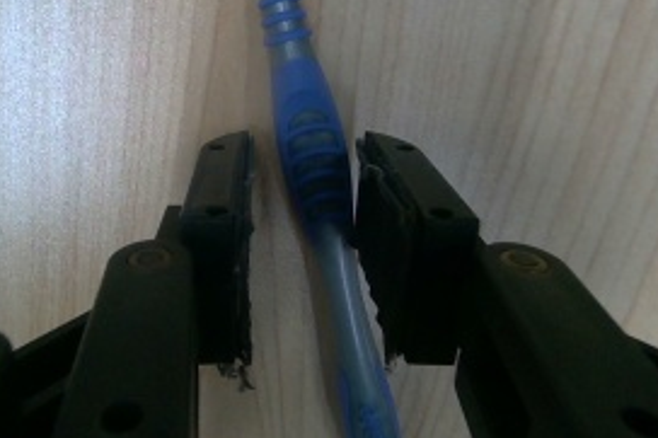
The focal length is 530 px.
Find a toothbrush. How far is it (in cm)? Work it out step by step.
Pixel: (308, 129)
Endpoints: (282, 161), (344, 148)
Size in pixels = sqrt((344 - 282)^2 + (161 - 148)^2) = 63 px
Real size: about 1.0 cm
Distance = focal length * real size / size in pixels = 530 * 1.0 / 63 = 8.4 cm
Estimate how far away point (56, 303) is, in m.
0.118
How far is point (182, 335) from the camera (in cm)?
5.7
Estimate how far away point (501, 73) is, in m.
0.111
